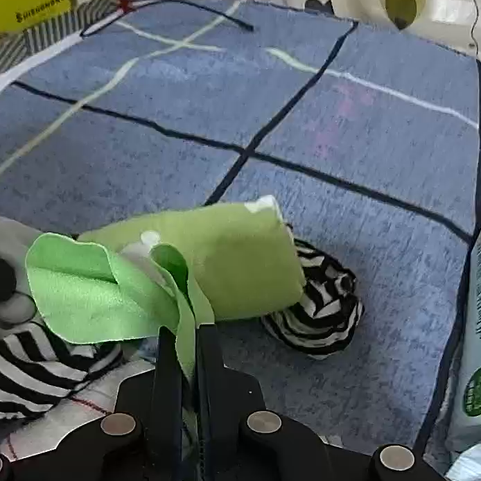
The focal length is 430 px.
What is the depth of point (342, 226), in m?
0.239
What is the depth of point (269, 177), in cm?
27.2
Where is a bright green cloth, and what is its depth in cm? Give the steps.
Position in the image: (92, 296)
Opposite edges: (25, 265), (213, 322)
Size in pixels = sqrt((213 - 25)^2 + (322 - 265)^2) = 196 px
Actual size: about 6.1 cm
Depth = focal length * actual size / size in pixels = 430 * 6.1 / 196 = 13.4 cm
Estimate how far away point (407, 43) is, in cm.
40.7
